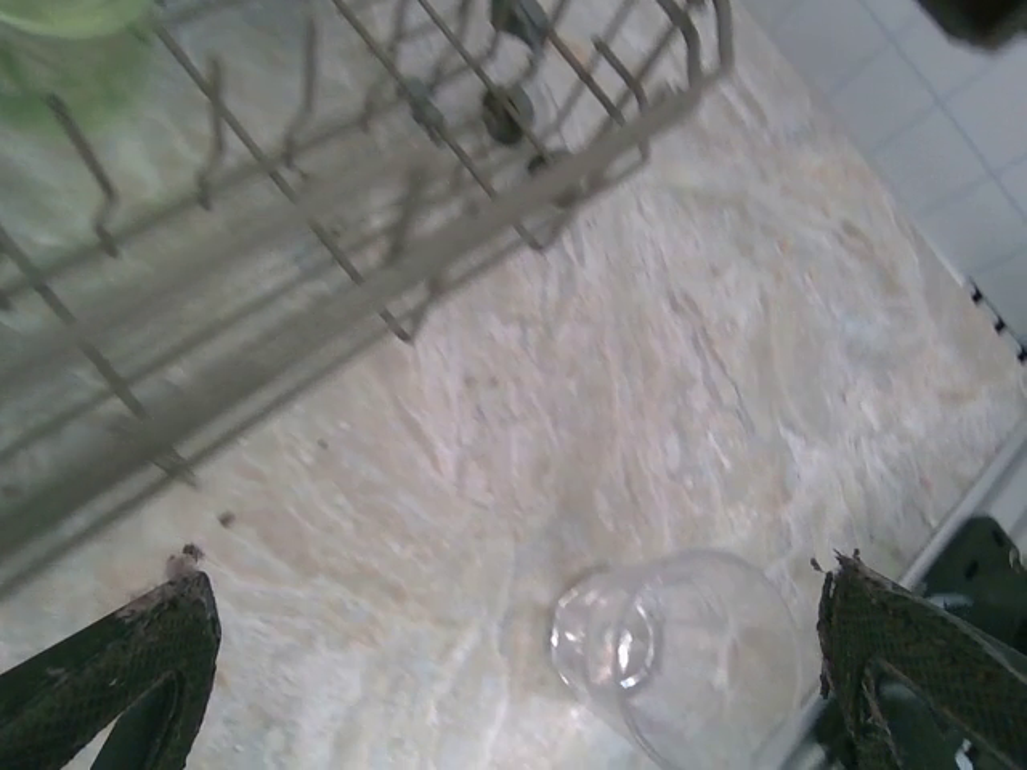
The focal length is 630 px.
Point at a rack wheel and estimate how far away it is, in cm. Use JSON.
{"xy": [501, 113], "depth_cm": 35.8}
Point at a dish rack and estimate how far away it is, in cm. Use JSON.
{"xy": [340, 159], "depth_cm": 34.7}
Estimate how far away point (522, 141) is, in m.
0.379
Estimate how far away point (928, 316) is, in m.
0.458
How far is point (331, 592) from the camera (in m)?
0.286
